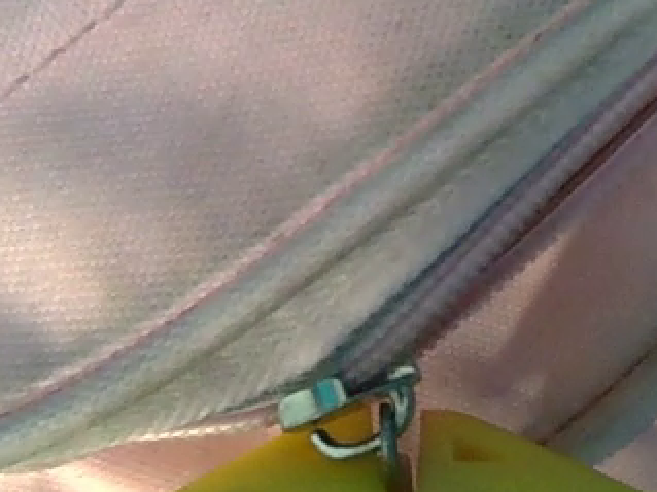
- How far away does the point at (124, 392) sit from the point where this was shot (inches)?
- Around 3 in
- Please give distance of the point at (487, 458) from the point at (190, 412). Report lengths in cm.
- Around 3 cm
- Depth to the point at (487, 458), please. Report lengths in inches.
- Around 3 in
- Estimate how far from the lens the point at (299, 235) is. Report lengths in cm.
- Around 8 cm
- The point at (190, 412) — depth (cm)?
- Around 8 cm
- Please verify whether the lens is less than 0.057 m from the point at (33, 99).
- No
